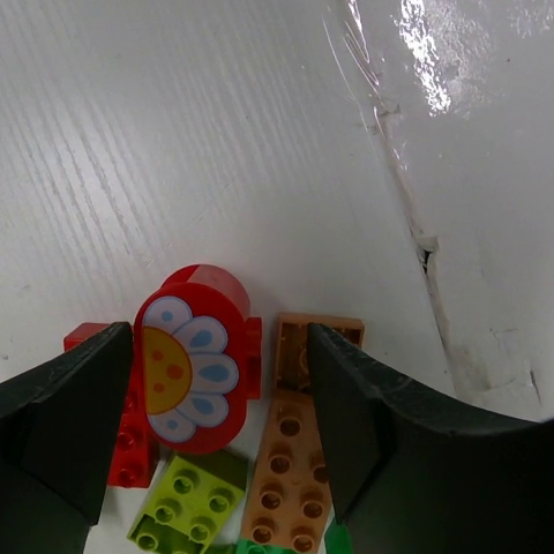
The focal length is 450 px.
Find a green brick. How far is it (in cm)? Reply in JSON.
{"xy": [199, 491], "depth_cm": 17.9}
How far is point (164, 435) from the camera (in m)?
0.16
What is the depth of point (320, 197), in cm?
16.6
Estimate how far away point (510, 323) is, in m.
0.17
